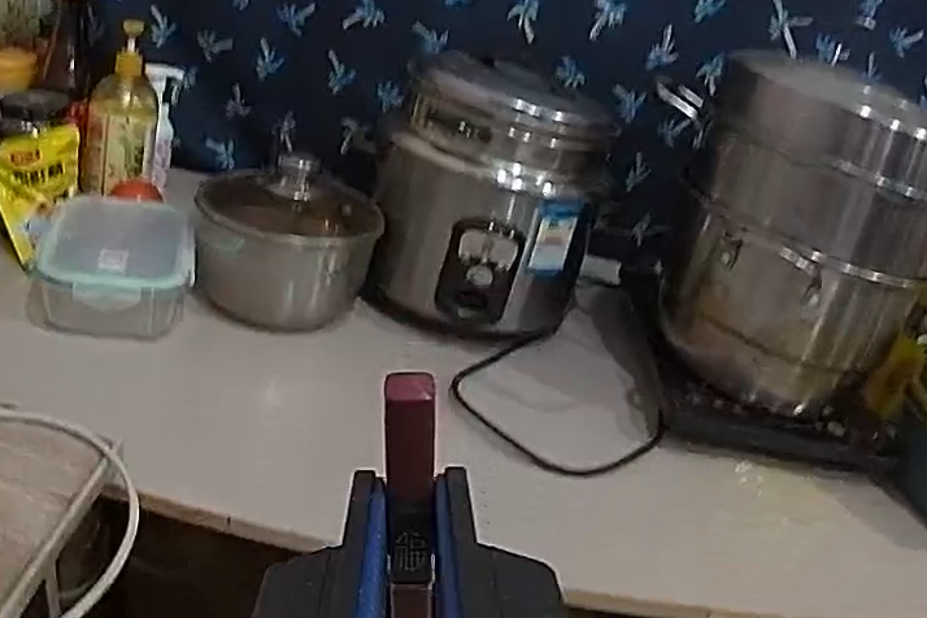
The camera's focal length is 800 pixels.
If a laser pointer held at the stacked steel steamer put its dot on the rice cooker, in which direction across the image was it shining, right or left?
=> Left
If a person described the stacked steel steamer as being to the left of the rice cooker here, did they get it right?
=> No
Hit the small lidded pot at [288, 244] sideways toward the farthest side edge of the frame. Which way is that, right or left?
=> Right
